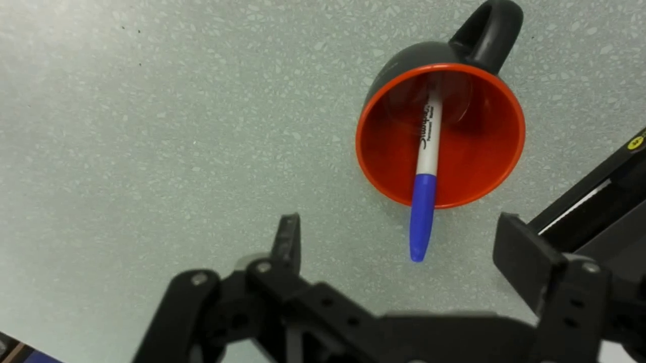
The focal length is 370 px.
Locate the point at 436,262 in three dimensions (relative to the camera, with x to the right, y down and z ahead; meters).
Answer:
(0.112, 0.079, 0.372)

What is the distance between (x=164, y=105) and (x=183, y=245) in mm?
170

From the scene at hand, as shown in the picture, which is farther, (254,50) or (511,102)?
(254,50)

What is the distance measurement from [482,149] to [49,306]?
611 millimetres

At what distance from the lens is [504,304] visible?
38.9 centimetres

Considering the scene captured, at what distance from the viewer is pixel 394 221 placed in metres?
0.351

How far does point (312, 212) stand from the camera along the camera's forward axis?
360 millimetres

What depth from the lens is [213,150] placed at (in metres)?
0.336

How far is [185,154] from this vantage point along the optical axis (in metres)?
0.343

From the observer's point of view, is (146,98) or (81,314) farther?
(81,314)

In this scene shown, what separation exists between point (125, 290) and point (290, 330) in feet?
1.548

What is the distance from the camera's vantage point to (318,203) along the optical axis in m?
0.353

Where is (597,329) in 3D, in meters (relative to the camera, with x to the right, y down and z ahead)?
(0.061, 0.033, 0.082)

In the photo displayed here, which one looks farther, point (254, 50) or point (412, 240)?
point (254, 50)

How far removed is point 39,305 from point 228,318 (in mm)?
586

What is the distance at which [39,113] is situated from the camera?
34.2cm

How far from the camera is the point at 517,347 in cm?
8.5
